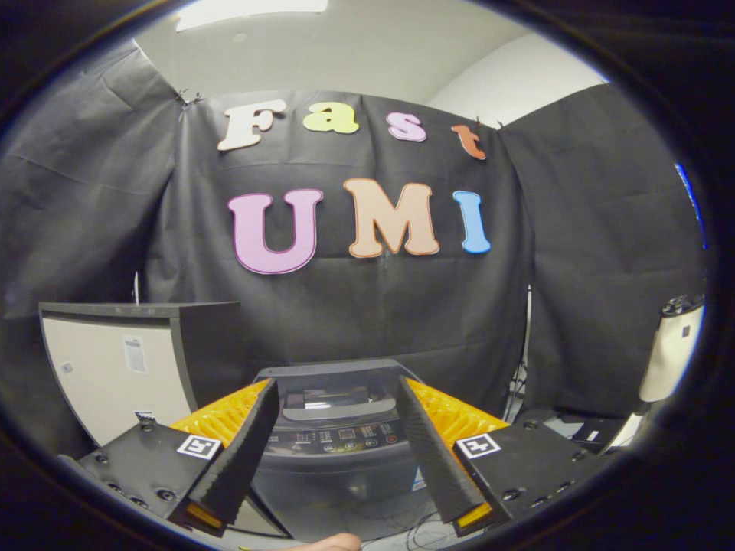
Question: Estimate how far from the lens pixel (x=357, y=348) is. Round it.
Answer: Around 70 cm.

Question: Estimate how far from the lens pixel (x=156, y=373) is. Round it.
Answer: Around 19 cm.

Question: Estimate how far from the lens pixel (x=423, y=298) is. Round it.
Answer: Around 78 cm.

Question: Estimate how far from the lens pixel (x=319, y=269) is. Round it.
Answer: Around 69 cm.

